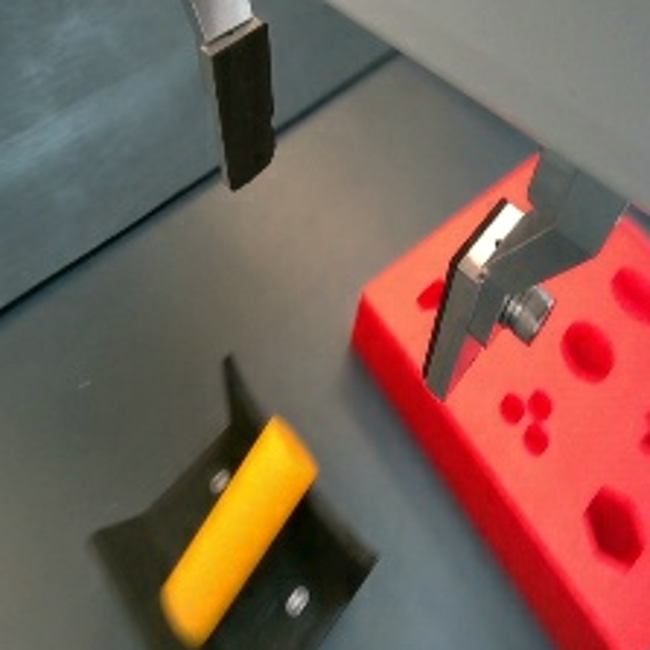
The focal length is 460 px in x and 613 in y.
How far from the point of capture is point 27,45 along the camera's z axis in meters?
0.340

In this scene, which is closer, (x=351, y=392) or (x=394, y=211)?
(x=351, y=392)

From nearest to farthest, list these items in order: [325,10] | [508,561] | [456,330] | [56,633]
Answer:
[456,330] → [56,633] → [508,561] → [325,10]

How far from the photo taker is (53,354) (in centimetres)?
33.3

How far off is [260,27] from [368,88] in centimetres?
39.6

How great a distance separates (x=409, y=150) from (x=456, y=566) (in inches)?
12.19

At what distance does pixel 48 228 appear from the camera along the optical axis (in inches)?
13.79

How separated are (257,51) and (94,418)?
250mm

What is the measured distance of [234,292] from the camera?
375 millimetres

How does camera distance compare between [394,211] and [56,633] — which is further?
[394,211]

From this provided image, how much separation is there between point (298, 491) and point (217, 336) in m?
0.149

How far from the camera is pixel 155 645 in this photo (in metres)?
0.231

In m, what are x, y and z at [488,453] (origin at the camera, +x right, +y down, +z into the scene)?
(0.102, 0.060, 0.284)

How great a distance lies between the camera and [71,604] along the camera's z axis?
26.5 cm

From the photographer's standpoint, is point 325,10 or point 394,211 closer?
point 394,211

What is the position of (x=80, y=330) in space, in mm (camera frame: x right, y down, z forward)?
(-188, 3, 343)

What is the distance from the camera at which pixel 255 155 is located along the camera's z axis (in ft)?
0.535

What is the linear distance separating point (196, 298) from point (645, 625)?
0.336 metres

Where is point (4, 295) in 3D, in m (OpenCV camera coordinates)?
(-0.243, -0.017, 0.337)

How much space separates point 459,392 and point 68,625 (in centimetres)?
26.4

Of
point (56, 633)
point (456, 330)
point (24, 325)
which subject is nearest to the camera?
point (456, 330)

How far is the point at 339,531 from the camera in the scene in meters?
0.242

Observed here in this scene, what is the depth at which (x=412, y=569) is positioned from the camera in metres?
0.298
